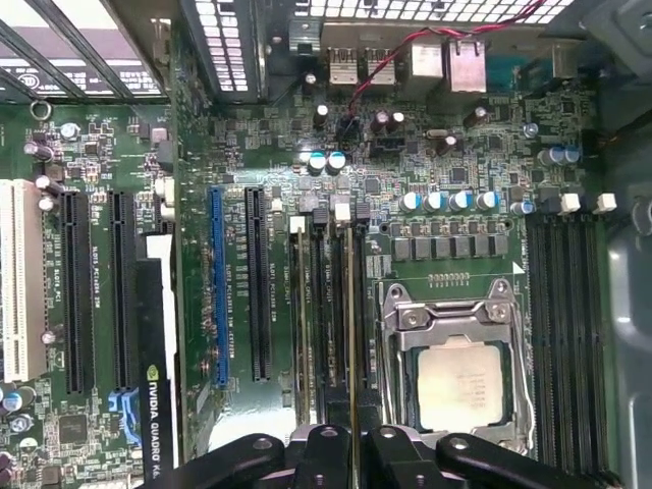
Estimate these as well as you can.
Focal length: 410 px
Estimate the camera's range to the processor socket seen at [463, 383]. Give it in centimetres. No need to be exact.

20 centimetres.

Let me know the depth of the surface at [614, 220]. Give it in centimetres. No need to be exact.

21 centimetres.

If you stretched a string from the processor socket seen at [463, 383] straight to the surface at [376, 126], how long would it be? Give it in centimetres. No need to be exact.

13 centimetres.

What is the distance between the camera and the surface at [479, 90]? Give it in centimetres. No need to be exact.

18 centimetres.

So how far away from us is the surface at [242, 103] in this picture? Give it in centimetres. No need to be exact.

20 centimetres.

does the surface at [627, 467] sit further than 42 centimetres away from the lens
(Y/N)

N.

